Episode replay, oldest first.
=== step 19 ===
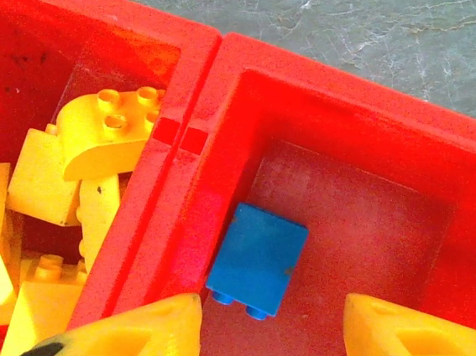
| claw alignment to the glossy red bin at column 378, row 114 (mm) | 29 to the right; 51 up |
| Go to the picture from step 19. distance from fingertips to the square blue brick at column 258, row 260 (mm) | 43 |
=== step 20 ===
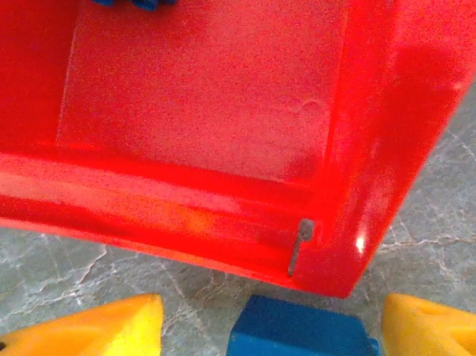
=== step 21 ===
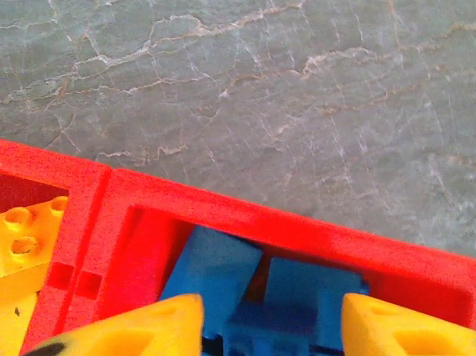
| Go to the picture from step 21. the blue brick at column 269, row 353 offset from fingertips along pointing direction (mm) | 11 |
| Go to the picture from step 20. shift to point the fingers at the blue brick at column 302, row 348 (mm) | 8 to the right; 2 down |
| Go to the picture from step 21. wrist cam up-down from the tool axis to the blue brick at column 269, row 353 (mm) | 33 down |
